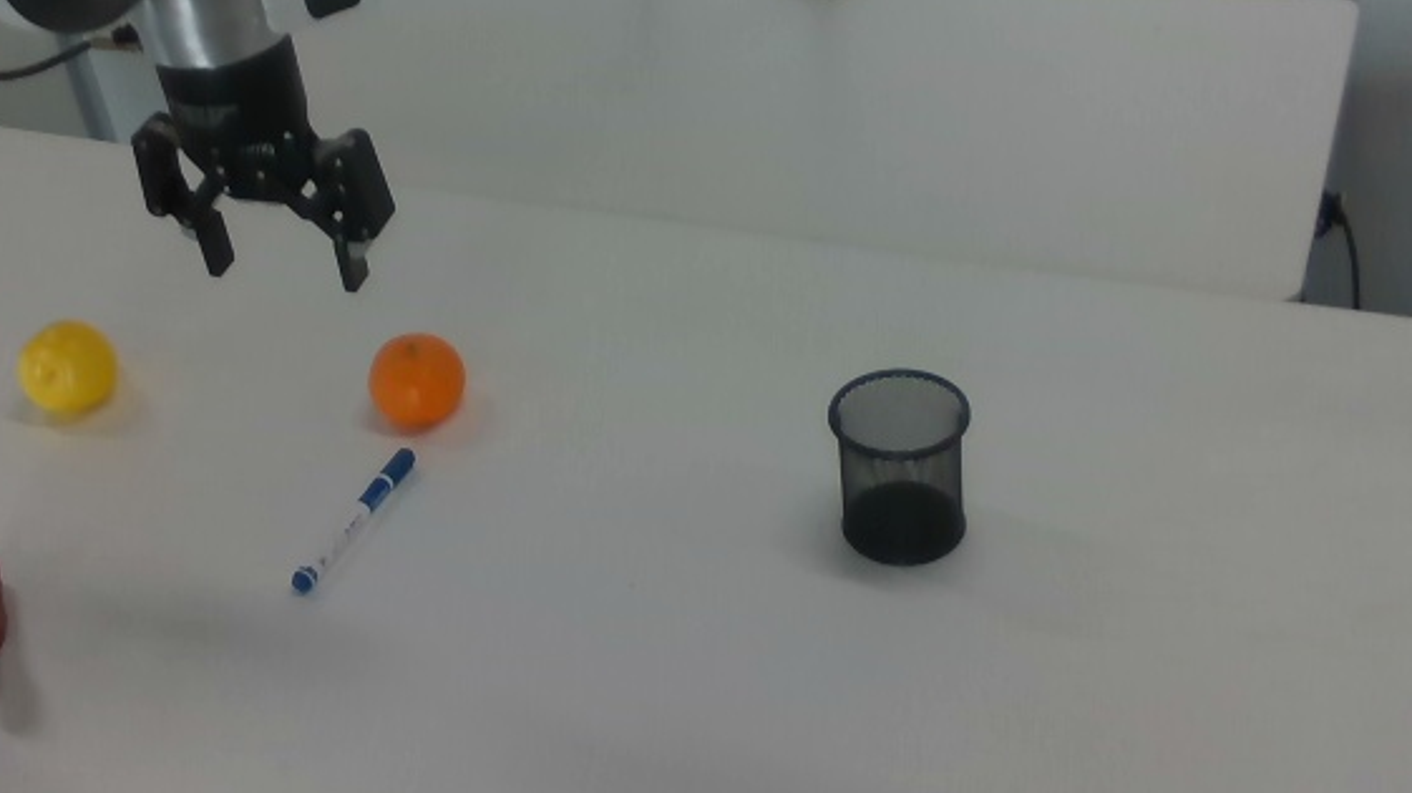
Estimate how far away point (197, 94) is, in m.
0.821
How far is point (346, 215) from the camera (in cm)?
89.6
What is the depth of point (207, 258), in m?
0.937
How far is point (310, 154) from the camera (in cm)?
86.6
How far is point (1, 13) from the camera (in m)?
0.701
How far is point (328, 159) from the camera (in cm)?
86.7
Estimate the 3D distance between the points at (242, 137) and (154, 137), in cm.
8.3
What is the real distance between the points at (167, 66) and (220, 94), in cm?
3.8
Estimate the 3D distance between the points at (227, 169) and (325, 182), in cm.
5.7
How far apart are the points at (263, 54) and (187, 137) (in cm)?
6.5
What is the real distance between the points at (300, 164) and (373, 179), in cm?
4.2
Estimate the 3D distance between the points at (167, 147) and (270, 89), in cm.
10.3
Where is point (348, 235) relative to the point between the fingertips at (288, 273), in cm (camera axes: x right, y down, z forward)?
4.6, -2.1, -5.2
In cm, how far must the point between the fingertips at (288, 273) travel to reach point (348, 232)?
7.3
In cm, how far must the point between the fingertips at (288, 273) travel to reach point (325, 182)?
7.6
